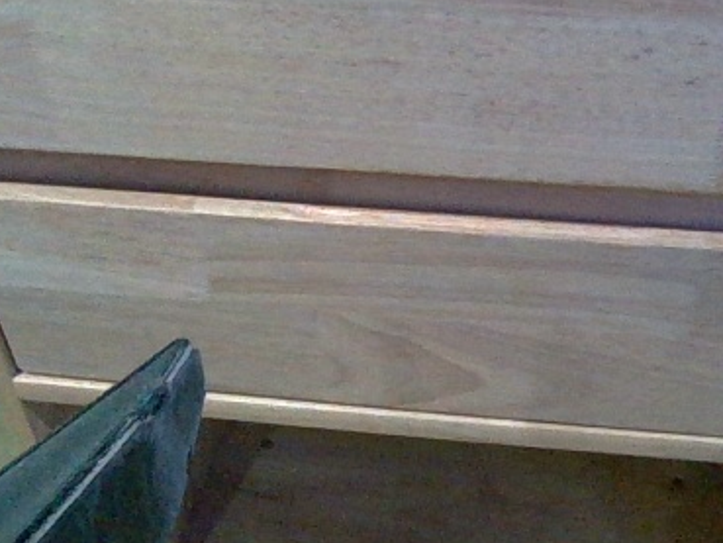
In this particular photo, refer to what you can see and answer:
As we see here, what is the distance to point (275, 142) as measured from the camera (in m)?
0.37

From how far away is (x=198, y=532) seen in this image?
0.82 m

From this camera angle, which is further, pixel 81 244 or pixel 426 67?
pixel 81 244

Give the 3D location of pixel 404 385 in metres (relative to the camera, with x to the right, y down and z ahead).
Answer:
(0.025, 0.064, 0.452)

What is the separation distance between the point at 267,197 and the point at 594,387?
0.20 metres

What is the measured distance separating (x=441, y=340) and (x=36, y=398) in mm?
261

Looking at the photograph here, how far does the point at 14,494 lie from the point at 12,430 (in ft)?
1.66

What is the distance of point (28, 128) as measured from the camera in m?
0.40

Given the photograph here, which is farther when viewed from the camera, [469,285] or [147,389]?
[469,285]

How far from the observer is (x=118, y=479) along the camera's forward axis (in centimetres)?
8.4

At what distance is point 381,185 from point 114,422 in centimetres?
30.6

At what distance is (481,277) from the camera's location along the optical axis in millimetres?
396

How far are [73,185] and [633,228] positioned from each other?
289 millimetres

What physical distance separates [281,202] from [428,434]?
0.17 metres

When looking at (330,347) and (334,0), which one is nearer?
(334,0)

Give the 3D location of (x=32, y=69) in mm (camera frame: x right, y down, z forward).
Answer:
(-152, -94, 373)

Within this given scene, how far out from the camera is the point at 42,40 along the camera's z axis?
36.2cm

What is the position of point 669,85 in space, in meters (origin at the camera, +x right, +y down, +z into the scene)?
(0.131, -0.079, 0.318)

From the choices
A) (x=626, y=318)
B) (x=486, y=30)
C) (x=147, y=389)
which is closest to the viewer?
(x=147, y=389)

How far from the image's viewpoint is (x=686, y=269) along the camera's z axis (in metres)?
0.37

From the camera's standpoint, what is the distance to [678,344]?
0.40m

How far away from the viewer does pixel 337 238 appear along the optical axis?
397mm

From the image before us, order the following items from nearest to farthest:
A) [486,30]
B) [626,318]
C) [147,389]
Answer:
1. [147,389]
2. [486,30]
3. [626,318]
